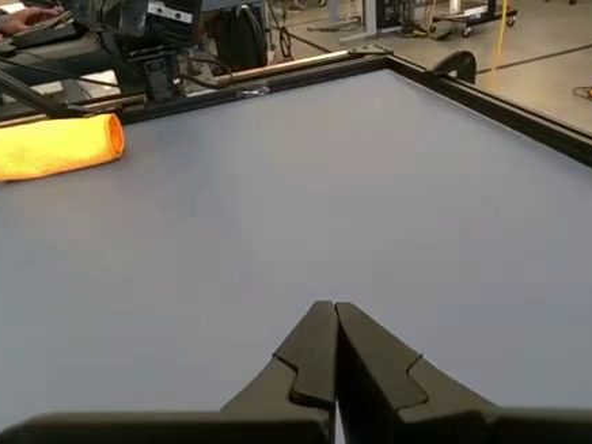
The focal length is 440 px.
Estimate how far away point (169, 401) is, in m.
0.278
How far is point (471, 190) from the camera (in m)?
0.431
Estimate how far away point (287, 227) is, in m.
0.420
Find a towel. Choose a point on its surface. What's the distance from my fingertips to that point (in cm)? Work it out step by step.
Where the fingertips would meet: pixel (332, 321), depth ≈ 10.9 cm
Towel: pixel (35, 150), depth ≈ 56.4 cm
Ahead = object depth - fingertip depth = 56.4 - 10.9 = 45.5 cm
Right of the fingertips ≈ -33.7 cm
Down from the fingertips ≈ -14.3 cm
Straight-line distance = sqrt(ahead^2 + right^2 + down^2) = sqrt(45.5^2 + (-33.7)^2 + (-14.3)^2) = 58.4 cm
